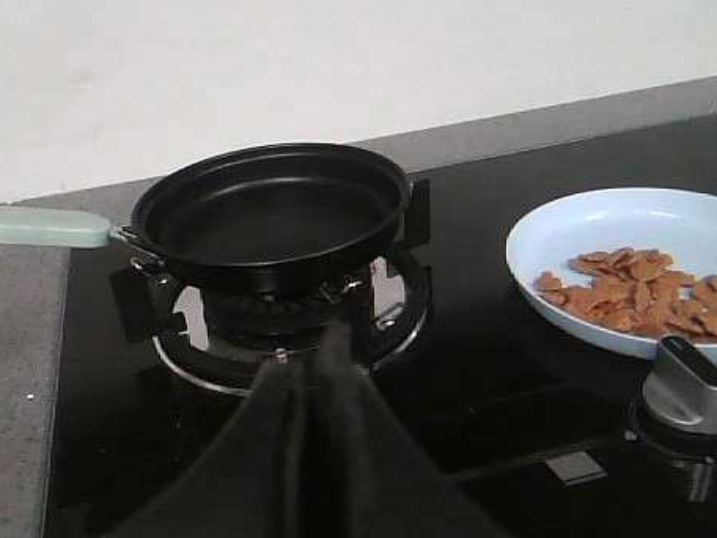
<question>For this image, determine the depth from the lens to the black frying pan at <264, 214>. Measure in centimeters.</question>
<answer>50.0</answer>
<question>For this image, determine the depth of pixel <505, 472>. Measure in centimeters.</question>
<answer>37.7</answer>
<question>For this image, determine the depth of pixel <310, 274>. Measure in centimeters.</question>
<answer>39.7</answer>
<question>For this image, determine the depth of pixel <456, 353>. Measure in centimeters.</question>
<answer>45.5</answer>
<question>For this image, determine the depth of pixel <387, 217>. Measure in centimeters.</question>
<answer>41.6</answer>
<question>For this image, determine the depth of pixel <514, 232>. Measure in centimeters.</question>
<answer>51.5</answer>
